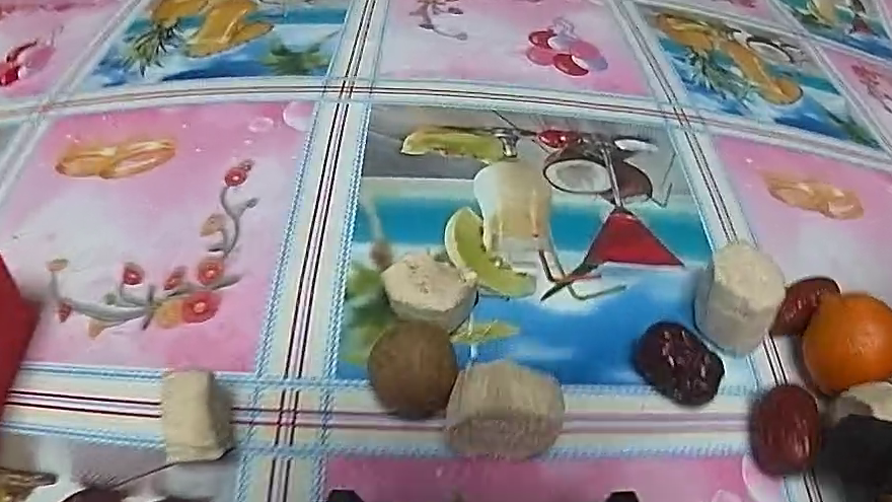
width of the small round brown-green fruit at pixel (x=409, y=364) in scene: 2.2 centimeters.
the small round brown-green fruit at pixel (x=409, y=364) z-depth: 14.6 centimeters.
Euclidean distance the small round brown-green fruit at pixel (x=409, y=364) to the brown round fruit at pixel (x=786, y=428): 10.1 centimeters.
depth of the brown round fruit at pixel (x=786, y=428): 15.4 centimeters.
